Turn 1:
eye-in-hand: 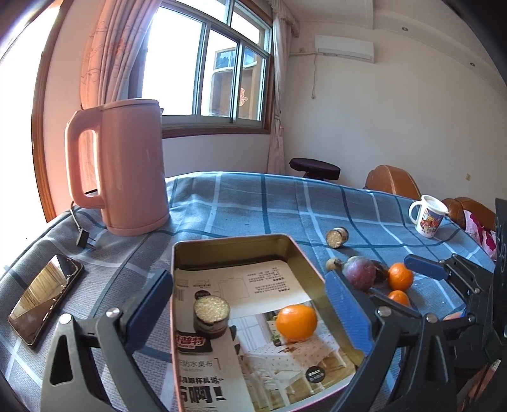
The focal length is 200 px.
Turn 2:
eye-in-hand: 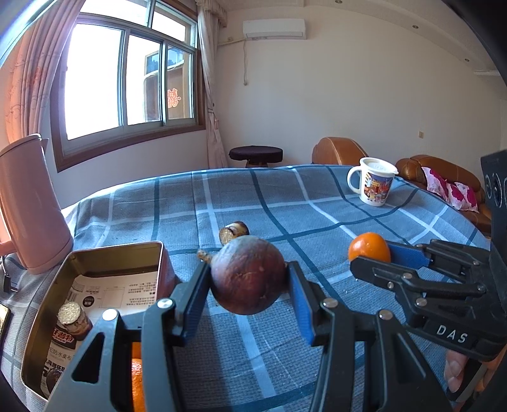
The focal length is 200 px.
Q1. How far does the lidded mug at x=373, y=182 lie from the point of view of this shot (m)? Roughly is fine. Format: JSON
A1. {"result_m": 0.37}

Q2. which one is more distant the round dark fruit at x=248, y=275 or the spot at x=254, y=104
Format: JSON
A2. {"result": "spot at x=254, y=104"}

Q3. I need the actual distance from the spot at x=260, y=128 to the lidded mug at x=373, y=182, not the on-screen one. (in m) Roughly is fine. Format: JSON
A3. {"result_m": 2.21}

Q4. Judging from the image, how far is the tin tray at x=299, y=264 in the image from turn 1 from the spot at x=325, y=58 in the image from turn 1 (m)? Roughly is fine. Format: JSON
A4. {"result_m": 2.80}

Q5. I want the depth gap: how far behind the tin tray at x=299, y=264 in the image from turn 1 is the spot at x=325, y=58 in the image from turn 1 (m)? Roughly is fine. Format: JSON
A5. {"result_m": 1.53}

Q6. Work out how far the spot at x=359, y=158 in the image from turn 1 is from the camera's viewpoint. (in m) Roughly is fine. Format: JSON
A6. {"result_m": 2.11}

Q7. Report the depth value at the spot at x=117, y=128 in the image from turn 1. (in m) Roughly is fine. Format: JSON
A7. {"result_m": 0.22}

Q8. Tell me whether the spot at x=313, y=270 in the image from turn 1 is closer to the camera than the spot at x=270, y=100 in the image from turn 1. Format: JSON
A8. {"result": true}

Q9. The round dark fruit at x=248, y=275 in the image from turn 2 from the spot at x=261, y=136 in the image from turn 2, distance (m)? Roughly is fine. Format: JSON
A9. {"result_m": 2.49}

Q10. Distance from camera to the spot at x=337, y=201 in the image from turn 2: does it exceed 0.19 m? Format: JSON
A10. {"result": true}

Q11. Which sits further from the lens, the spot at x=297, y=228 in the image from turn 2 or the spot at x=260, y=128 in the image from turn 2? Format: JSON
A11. {"result": "spot at x=260, y=128 in the image from turn 2"}

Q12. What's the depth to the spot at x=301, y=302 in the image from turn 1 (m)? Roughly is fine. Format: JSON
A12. {"result_m": 0.20}

